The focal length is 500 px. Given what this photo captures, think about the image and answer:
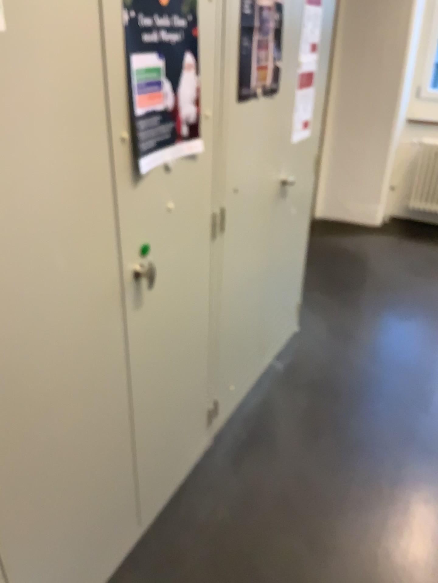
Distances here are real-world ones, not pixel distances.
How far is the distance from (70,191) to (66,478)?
688mm

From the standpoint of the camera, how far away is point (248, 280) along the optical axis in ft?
6.48

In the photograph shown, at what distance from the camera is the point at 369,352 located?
2.66 meters

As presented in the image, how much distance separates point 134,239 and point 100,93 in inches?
13.5

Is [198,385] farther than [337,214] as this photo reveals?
No

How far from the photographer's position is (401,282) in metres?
3.46

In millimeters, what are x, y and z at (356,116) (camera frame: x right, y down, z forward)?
(1134, -1393, 4109)

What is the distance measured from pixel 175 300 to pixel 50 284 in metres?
0.53

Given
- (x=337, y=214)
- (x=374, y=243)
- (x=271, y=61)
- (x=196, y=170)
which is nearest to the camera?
(x=196, y=170)

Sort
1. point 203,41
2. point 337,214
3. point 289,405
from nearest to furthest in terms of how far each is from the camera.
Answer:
point 203,41, point 289,405, point 337,214

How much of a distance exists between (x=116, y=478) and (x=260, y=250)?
3.33ft

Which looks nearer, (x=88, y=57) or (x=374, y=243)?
(x=88, y=57)

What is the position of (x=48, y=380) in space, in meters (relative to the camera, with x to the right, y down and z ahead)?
(-0.36, 0.20, 1.06)

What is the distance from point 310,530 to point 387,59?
3499 millimetres

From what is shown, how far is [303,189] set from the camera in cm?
237

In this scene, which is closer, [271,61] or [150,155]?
[150,155]

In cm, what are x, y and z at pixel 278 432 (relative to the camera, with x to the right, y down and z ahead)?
(25, 62, 209)

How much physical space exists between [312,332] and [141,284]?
5.54 ft

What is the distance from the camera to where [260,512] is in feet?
5.72

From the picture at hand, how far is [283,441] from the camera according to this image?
6.72 feet

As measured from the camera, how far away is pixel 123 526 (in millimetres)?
1532

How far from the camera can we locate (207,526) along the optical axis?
169 cm

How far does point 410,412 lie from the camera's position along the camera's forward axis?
2.24 metres
